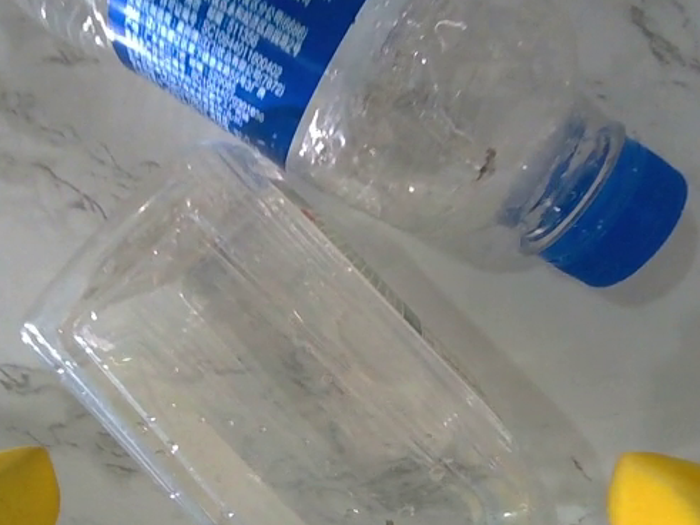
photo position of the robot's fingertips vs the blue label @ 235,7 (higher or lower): lower
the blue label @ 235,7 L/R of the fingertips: left
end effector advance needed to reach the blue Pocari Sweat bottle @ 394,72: 3.3 centimetres
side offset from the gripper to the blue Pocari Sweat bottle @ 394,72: right: 1.0 centimetres
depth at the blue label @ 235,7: 9.4 centimetres
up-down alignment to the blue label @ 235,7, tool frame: up: 7.1 centimetres
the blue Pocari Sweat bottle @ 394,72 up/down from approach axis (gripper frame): up: 6.1 centimetres
